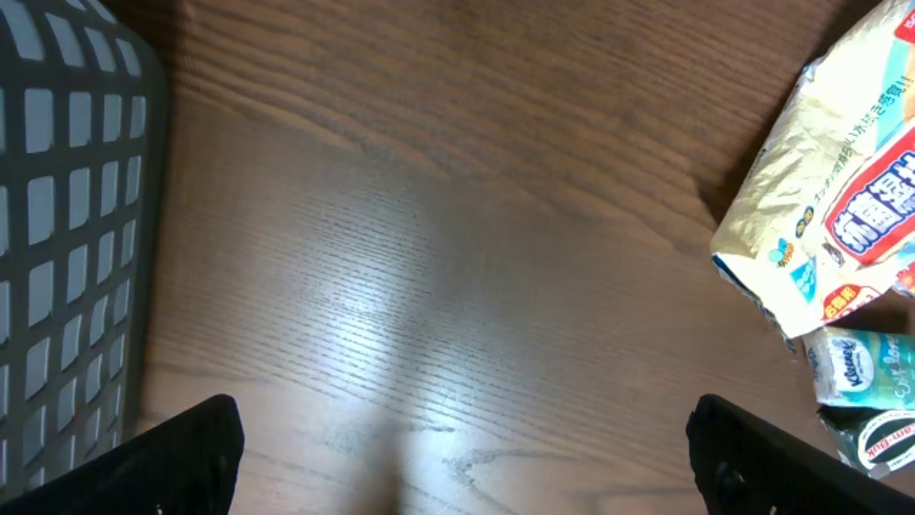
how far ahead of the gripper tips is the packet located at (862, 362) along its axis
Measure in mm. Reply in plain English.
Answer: Along the tool axis, the packet located at (862, 362) sits beyond the tool tip by 182 millimetres.
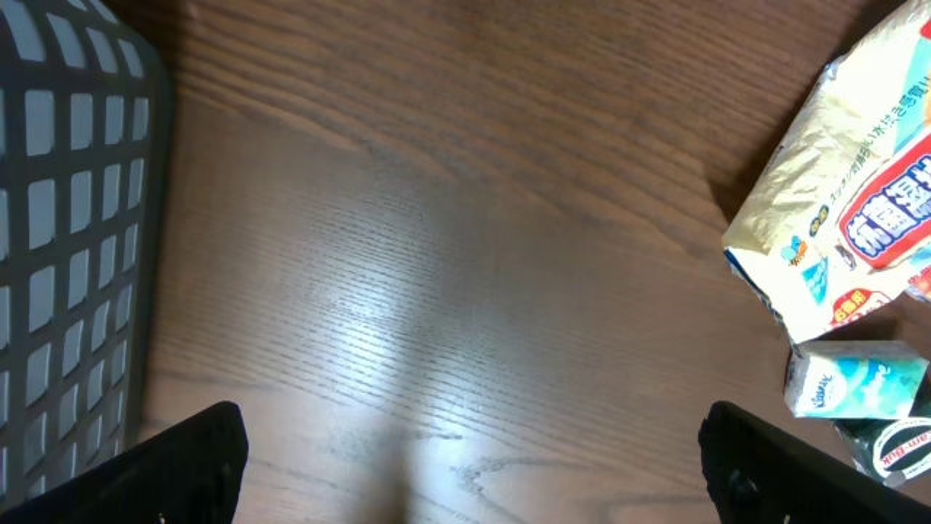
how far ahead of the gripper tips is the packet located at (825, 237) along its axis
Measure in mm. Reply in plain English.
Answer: Along the tool axis, the packet located at (825, 237) sits beyond the tool tip by 174 millimetres.
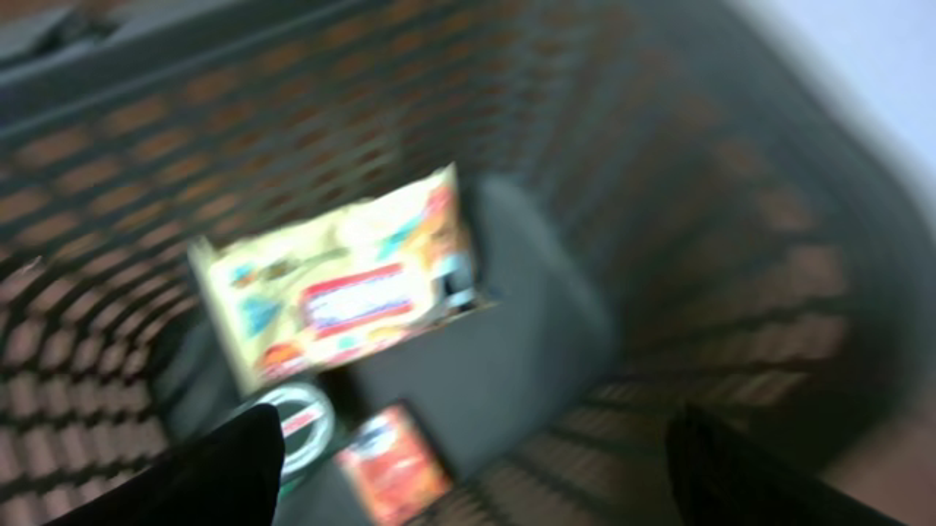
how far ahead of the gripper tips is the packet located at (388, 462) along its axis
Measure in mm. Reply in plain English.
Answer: Along the tool axis, the packet located at (388, 462) sits beyond the tool tip by 177 millimetres.
